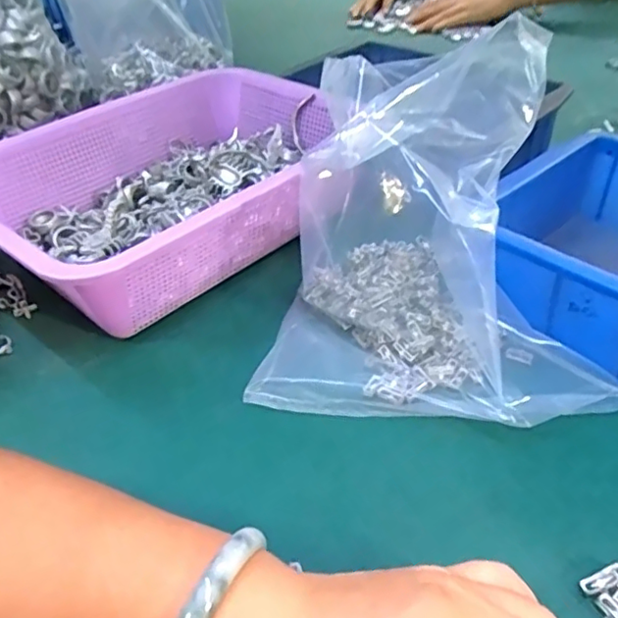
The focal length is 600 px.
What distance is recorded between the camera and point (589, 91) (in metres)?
0.70

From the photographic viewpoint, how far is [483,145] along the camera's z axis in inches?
13.01

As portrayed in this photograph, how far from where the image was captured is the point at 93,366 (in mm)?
393

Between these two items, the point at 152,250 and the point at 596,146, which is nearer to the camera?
the point at 152,250

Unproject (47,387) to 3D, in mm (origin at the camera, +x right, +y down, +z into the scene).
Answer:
(-165, 50, 376)

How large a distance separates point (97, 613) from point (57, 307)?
0.901ft

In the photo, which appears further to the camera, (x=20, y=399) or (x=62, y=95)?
(x=62, y=95)

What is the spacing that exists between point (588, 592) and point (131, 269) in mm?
281

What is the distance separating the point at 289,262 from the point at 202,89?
0.21m

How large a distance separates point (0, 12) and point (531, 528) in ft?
1.84

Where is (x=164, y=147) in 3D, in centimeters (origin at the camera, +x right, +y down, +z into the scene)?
(-13.5, -15.1, 56.5)

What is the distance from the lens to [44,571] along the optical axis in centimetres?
21.5

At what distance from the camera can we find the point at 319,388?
35.6 centimetres

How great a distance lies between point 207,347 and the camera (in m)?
0.39

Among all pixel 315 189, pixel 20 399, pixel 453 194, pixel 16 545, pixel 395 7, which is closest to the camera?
pixel 16 545

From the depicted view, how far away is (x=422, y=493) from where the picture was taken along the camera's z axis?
0.31 m

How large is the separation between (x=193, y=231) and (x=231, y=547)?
207mm

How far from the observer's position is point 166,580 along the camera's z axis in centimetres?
21.3

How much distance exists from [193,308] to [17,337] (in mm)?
122

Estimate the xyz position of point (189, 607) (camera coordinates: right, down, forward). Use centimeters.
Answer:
(-4.1, 10.2, 20.3)

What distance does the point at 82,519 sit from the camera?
0.764ft

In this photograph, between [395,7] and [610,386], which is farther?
[395,7]

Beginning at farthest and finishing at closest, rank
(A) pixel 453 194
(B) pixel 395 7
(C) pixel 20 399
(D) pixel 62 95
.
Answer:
(B) pixel 395 7 > (D) pixel 62 95 > (C) pixel 20 399 > (A) pixel 453 194
